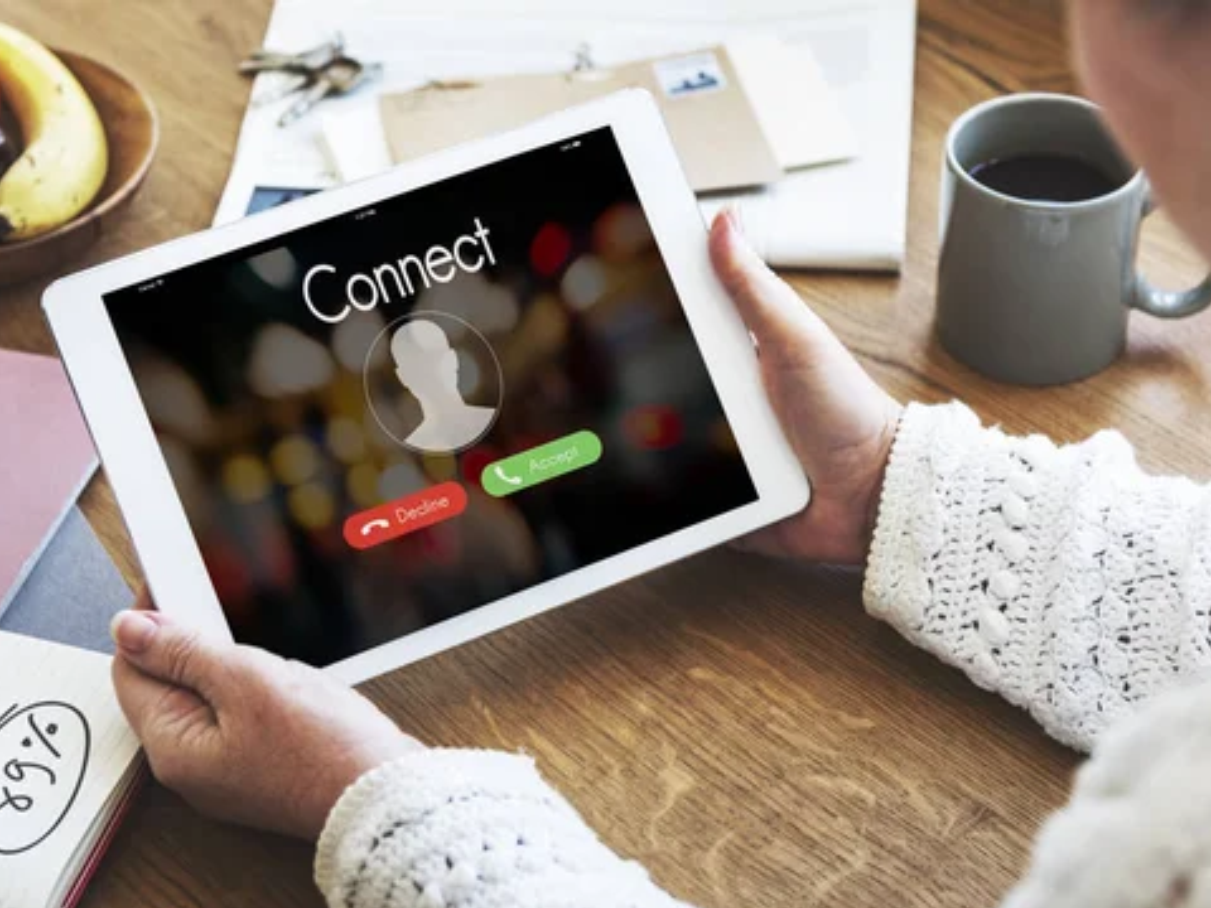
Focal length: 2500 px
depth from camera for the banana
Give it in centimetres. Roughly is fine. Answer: 105
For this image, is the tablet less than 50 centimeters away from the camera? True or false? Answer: False.
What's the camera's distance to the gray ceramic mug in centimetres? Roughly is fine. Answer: 94
